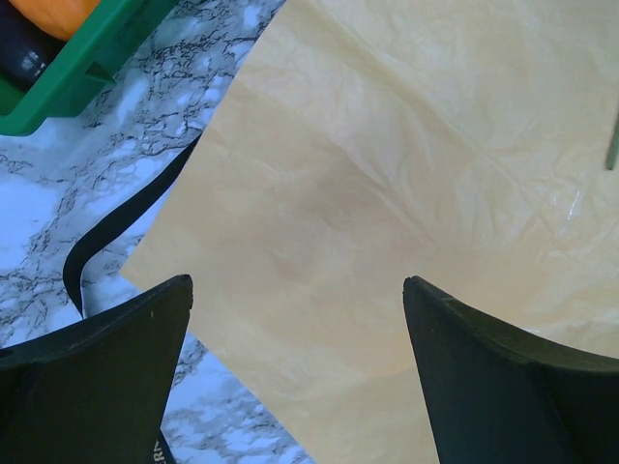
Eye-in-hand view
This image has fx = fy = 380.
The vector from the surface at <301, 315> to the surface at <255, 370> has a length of 6.5 cm.
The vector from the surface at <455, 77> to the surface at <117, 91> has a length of 24.1 cm.
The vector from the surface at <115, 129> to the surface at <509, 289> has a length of 31.9 cm.
